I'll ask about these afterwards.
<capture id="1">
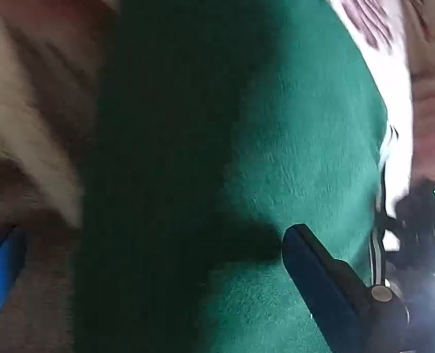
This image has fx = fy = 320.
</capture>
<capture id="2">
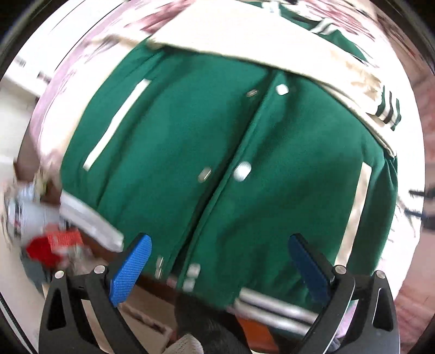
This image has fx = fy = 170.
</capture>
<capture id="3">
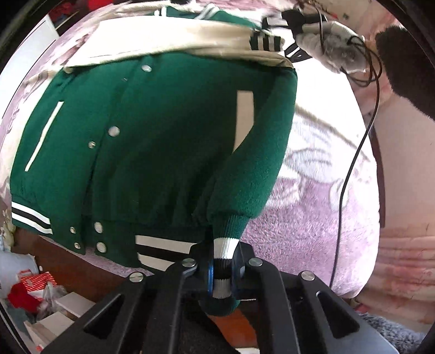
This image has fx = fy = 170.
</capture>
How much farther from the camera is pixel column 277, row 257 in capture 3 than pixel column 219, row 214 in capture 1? 3.9 inches
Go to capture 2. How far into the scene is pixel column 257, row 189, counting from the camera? 7.0 inches
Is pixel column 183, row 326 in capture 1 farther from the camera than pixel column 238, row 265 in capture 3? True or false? true
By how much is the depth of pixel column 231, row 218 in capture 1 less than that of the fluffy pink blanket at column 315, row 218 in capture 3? 4.6 inches
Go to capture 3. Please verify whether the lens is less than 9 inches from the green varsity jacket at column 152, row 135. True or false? true
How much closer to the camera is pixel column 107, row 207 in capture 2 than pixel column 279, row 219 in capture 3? 1.5 inches
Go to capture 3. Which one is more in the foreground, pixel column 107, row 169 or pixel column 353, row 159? pixel column 107, row 169
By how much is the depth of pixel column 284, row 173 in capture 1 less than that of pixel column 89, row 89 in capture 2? 4.2 inches
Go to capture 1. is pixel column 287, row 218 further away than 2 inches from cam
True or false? true
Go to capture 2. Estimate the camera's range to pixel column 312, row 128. 7.1 inches
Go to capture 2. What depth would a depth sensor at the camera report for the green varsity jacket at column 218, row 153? 7.2 inches
